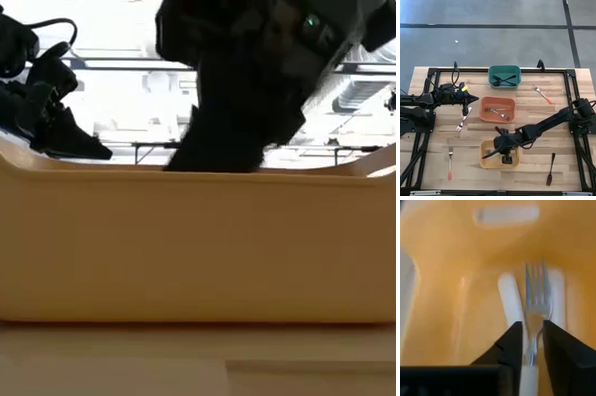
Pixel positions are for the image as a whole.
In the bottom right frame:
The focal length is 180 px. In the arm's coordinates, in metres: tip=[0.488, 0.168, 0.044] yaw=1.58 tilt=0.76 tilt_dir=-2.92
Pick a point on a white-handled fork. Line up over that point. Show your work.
White-handled fork: pixel (535, 295)
Going straight down, the gripper lands at: (537, 336)
Error right in the image ≈ 0.001 m
Error up in the image ≈ 0.032 m
Image right, in the arm's axes = (cos(yaw), sin(yaw)) = (cos(1.58), sin(1.58)) = (-0.009, 1.000)
Image up, in the arm's axes = (-sin(yaw), cos(yaw)) = (-1.000, -0.009)
Move = error right × image right + error up × image up = 0.001 × (-0.009, 1.000) + 0.032 × (-1.000, -0.009) = (-0.032, 0.001) m
New position = tip + move = (0.488, 0.168) + (-0.032, 0.001) = (0.456, 0.169) m
Length of the move = √((-0.032)² + 0.001²) = 0.032 m
Lined up to begin with (within 0.02 m)? 0.032 ≥ 0.02, so no
